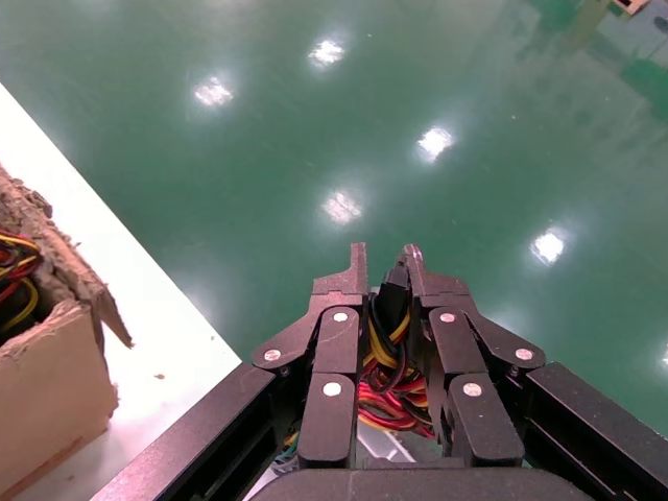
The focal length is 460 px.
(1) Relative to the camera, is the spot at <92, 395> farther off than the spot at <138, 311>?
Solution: Nope.
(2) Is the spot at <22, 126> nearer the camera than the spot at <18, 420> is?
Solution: Nope.
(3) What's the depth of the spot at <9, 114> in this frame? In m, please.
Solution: 0.620 m.
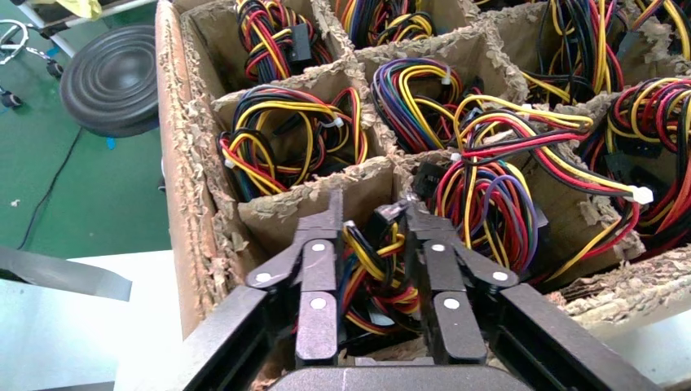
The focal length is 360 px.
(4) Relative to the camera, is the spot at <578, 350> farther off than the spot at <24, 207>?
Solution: Nope.
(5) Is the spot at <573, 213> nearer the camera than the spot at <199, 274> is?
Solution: Nope.
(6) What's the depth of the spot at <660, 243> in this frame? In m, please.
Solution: 0.174 m.
